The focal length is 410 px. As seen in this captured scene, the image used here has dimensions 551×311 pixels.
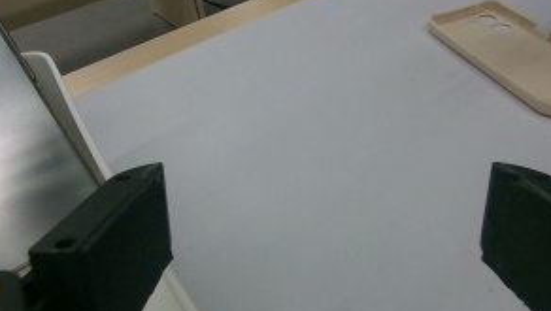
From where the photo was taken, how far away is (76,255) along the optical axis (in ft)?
0.213

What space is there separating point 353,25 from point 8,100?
0.317 metres

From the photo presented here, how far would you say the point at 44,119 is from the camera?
24.9 cm

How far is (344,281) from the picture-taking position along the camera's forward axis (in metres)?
0.217

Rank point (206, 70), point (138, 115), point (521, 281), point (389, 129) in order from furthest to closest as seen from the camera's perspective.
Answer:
1. point (206, 70)
2. point (138, 115)
3. point (389, 129)
4. point (521, 281)

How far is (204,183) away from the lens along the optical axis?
0.935 ft

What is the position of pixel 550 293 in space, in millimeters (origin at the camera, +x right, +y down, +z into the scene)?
(53, 27, 76)

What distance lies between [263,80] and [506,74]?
20.3cm

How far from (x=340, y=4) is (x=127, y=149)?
29.2 centimetres

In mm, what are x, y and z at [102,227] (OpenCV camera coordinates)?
(-30, 12, 72)

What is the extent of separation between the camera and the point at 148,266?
8.8cm

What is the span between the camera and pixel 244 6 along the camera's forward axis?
54.9 cm

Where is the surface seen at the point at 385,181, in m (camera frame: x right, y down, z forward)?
(0.072, 0.017, 0.265)

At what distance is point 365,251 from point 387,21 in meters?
0.283

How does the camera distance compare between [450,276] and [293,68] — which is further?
[293,68]

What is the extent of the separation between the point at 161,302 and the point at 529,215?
7.53 inches

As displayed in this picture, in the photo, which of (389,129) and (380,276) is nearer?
(380,276)

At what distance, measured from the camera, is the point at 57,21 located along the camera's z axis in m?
2.313

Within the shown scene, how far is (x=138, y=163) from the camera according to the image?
30.9cm

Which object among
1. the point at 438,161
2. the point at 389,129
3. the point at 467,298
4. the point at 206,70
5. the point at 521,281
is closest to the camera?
the point at 521,281

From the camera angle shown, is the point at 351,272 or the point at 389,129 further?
the point at 389,129

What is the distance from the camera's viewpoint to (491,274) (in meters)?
0.209

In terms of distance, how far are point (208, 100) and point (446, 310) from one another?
0.248 meters
